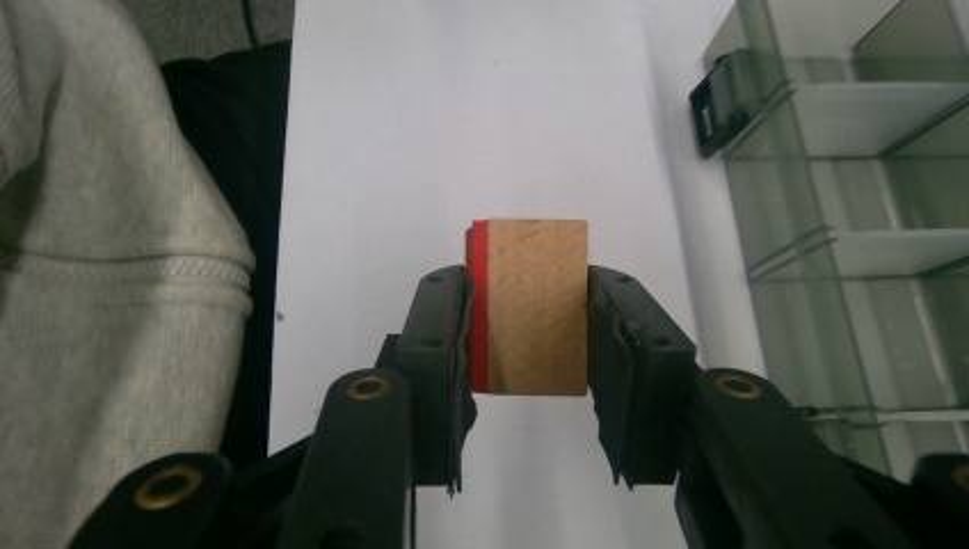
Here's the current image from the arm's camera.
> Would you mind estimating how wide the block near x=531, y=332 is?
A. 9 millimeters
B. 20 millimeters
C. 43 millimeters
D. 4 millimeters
B.
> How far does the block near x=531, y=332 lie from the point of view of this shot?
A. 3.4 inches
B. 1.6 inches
A.
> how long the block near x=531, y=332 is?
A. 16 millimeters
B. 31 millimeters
B.
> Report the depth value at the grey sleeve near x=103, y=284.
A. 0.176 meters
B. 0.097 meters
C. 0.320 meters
A.
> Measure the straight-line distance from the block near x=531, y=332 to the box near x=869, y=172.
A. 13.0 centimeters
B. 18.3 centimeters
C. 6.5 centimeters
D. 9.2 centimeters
B.
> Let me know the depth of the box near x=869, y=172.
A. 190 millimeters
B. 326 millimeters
A.
